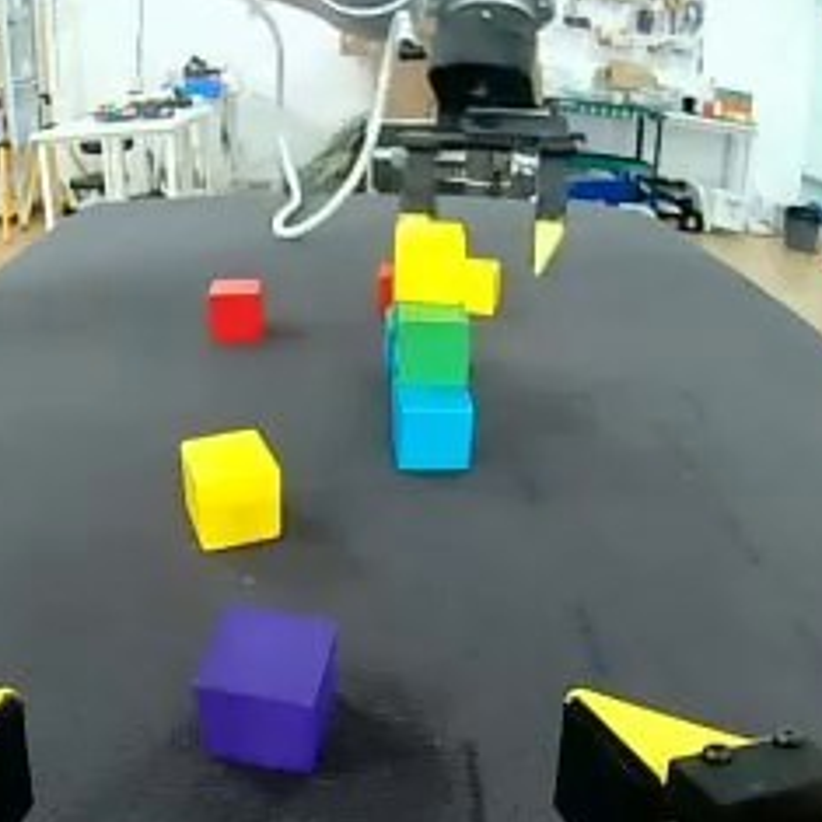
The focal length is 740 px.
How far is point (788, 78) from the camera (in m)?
3.865
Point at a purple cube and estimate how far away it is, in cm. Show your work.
Position in the image: (267, 687)
Edge pixels: (196, 682), (332, 698)
Apparent span = sqrt((332 - 196)^2 + (698 - 682)^2) = 137 px
True span ≈ 3.3 cm
Distance = focal length * true span / apparent span = 740 * 3.3 / 137 = 17.8 cm
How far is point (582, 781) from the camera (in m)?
0.095
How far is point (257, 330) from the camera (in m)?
0.436
